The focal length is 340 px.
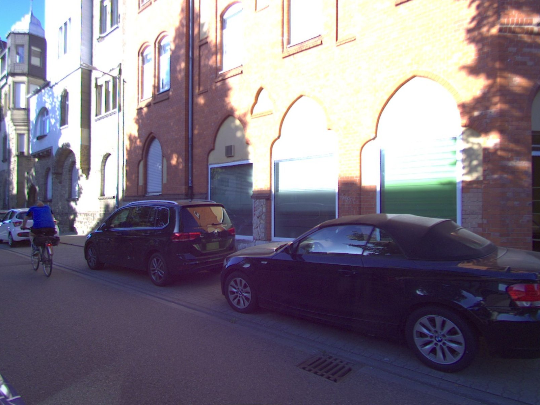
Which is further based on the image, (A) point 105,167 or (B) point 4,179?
(B) point 4,179

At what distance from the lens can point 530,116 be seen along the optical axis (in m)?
6.14

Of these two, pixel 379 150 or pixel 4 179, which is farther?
pixel 4 179

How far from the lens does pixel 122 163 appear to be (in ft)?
48.1

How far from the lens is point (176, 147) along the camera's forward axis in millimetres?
11713

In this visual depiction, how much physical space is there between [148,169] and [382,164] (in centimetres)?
926

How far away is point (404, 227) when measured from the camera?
143 inches

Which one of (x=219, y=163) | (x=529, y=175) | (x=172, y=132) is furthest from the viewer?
(x=172, y=132)

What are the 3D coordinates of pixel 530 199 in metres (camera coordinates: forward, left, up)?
(6.13, -4.54, 0.05)

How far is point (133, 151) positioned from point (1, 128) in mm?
24163

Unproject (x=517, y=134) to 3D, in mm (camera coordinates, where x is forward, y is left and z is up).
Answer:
(6139, -4345, 1160)

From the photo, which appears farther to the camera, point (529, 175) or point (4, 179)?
point (4, 179)

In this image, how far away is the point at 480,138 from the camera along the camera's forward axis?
20.8 feet

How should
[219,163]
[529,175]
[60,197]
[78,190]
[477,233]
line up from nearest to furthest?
[477,233] → [529,175] → [219,163] → [78,190] → [60,197]

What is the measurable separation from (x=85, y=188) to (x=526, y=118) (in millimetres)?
17850

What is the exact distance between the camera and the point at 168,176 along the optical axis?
11994mm

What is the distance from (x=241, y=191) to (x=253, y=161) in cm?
3309

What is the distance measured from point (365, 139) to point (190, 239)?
4385 mm

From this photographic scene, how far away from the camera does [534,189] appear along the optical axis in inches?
242

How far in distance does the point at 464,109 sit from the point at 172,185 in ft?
29.4

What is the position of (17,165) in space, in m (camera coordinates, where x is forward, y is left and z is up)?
(25.39, 19.75, 2.79)

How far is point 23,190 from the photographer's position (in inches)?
1011

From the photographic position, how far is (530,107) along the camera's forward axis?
6169 millimetres
